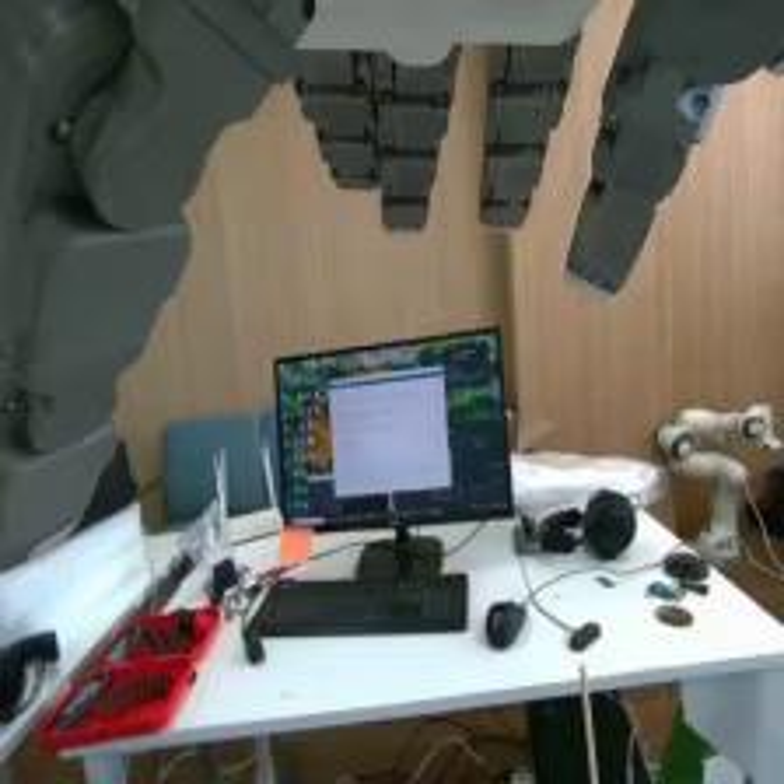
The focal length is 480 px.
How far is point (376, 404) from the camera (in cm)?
111.8
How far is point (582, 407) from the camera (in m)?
2.568
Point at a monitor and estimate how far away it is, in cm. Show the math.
Pixel: (400, 435)
Edge pixels: (282, 461), (506, 446)
Apparent size = √((506 - 282)² + (461 - 446)²) = 225 px
Actual size ≈ 52.5 cm
Depth = focal length × actual size / apparent size = 480 × 52.5 / 225 = 112.0 cm
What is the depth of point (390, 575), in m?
1.062
